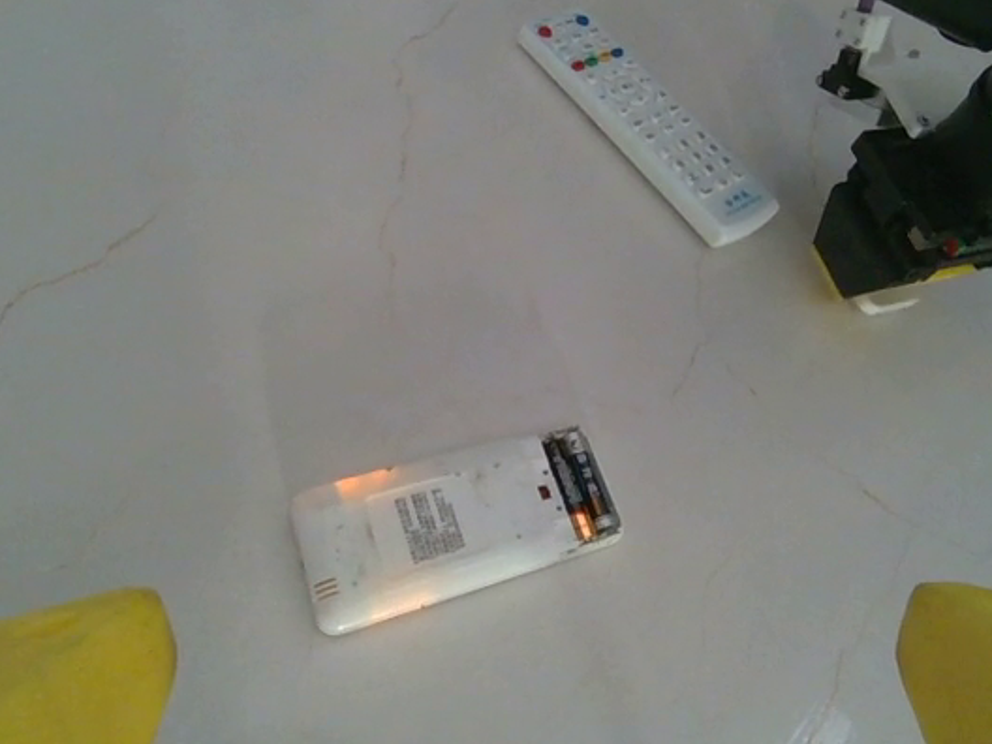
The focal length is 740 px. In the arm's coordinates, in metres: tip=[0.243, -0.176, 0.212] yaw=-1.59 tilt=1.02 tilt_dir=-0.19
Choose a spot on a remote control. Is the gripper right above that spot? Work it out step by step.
Remote control: at (431, 540)
Where the gripper would land: (394, 735)
Offset right in the image ≈ 0.007 m
Offset up in the image ≈ 0.064 m
Image right, in the arm's axes = (cos(yaw), sin(yaw)) = (cos(-1.59), sin(-1.59)) = (-0.019, -1.000)
Image up, in the arm's axes = (-sin(yaw), cos(yaw)) = (1.000, -0.019)
Move = offset right * image right + offset up * image up = 0.007 * (-0.019, -1.000) + 0.064 * (1.000, -0.019) = (0.064, -0.008) m
Target = tip + move = (0.243, -0.176) + (0.064, -0.008) = (0.307, -0.184) m
Distance to move = sqrt(0.064^2 + (-0.008)^2) = 0.064 m
Lined up (within 0.02 m)? 0.064 >= 0.02, so no
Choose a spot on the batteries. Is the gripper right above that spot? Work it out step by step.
Batteries: at (573, 468)
Where the gripper would land: (394, 735)
Offset right in the image ≈ 0.065 m
Offset up in the image ≈ 0.099 m
Image right, in the arm's axes = (cos(yaw), sin(yaw)) = (cos(-1.59), sin(-1.59)) = (-0.019, -1.000)
Image up, in the arm's axes = (-sin(yaw), cos(yaw)) = (1.000, -0.019)
Move = offset right * image right + offset up * image up = 0.065 * (-0.019, -1.000) + 0.099 * (1.000, -0.019) = (0.098, -0.067) m
Target = tip + move = (0.243, -0.176) + (0.098, -0.067) = (0.341, -0.243) m
Distance to move = sqrt(0.098^2 + (-0.067)^2) = 0.119 m
Lined up (within 0.02 m)? 0.119 >= 0.02, so no
